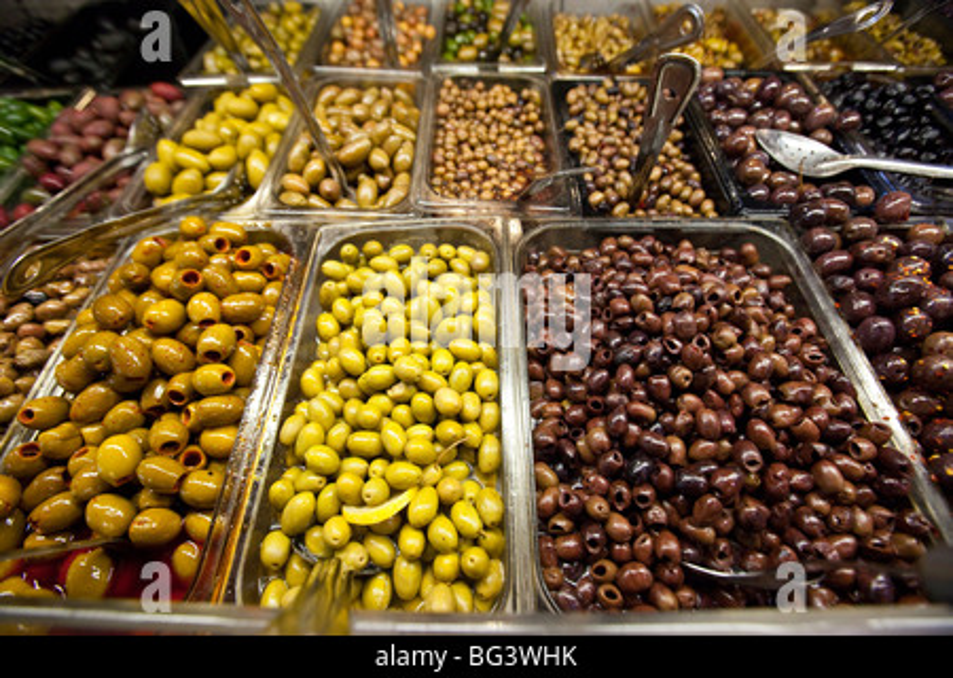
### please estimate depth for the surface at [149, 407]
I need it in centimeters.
It's roughly 35.5 cm from the lens.

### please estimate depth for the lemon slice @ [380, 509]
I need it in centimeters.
It's roughly 32.6 cm from the lens.

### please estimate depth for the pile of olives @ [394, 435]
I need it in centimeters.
It's roughly 35.0 cm from the lens.

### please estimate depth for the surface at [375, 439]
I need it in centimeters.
It's roughly 35.5 cm from the lens.

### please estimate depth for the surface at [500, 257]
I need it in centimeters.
It's roughly 45.3 cm from the lens.

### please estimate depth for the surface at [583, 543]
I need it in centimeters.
It's roughly 33.0 cm from the lens.

